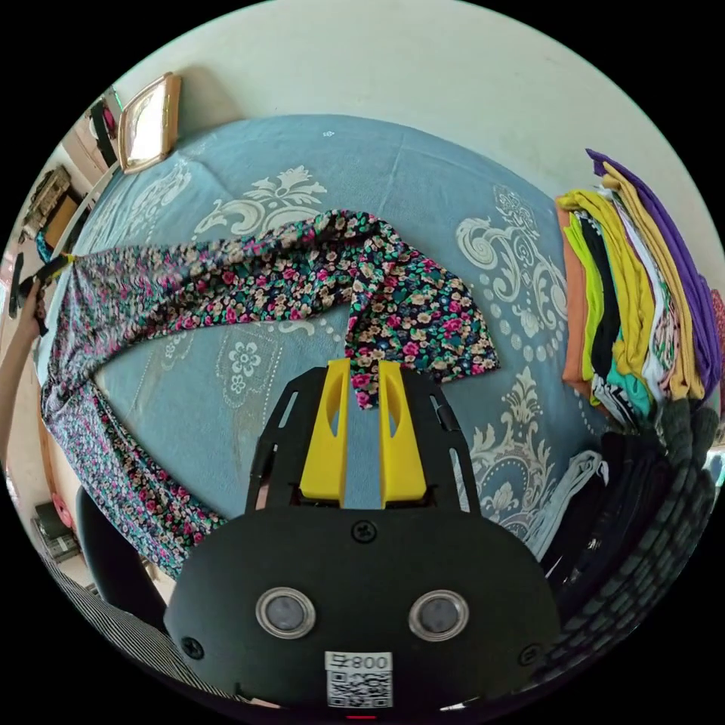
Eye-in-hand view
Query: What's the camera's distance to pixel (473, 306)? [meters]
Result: 0.193 meters
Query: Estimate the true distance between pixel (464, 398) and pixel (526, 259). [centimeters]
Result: 23.0 centimeters
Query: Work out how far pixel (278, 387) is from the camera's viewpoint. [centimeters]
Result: 18.7 centimeters
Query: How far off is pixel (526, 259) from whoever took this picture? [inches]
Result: 8.9 inches
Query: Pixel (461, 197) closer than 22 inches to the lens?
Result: Yes
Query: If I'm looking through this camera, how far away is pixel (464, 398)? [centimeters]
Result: 19.3 centimeters
